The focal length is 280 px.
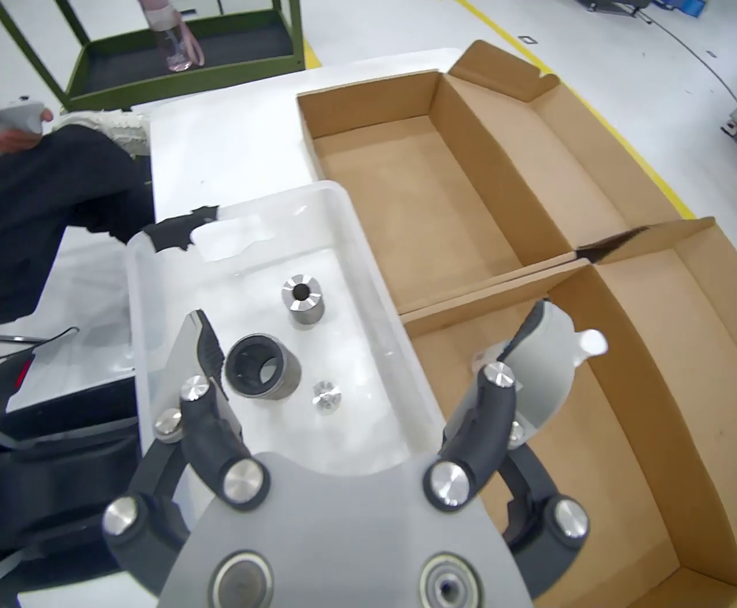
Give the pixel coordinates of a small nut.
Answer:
[326,396]

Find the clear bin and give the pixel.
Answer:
[349,322]

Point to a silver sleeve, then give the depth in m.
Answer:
(303, 300), 0.277 m

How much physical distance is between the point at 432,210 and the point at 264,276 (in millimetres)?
230

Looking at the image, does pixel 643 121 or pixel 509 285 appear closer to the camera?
pixel 509 285

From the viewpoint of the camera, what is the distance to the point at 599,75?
1534mm

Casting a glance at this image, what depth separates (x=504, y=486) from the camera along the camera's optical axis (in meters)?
0.244

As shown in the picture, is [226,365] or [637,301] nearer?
[226,365]

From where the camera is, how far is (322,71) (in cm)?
47.4

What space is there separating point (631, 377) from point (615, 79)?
232.2cm

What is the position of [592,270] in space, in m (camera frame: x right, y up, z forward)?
(0.231, 0.019, 0.259)

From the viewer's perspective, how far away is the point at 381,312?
22.8 cm

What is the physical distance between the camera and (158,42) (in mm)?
726

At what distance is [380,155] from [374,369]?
30.0cm

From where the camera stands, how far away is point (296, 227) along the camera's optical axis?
291mm

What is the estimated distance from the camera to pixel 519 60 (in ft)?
1.257

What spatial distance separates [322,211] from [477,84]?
0.335m

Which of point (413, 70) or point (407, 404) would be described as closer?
point (407, 404)

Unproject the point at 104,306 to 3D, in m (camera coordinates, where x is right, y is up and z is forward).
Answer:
(-0.881, -0.058, 0.908)

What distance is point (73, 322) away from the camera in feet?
2.888

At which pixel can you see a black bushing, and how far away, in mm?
(263, 366), 286 mm
